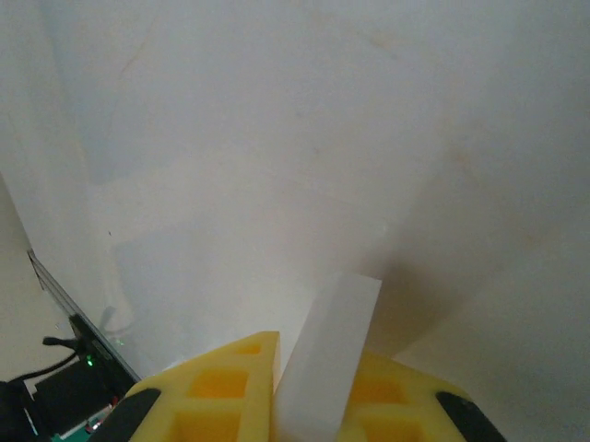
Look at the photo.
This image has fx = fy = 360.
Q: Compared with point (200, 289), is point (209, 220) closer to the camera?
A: Yes.
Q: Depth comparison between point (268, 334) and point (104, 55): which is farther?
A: Point (104, 55).
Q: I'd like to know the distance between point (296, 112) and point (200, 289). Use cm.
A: Roughly 10.0 cm.
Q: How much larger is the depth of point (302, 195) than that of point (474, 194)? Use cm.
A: Roughly 3.0 cm.
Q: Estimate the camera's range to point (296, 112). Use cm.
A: Roughly 8.4 cm.
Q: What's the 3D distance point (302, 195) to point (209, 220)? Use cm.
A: Roughly 5.0 cm.
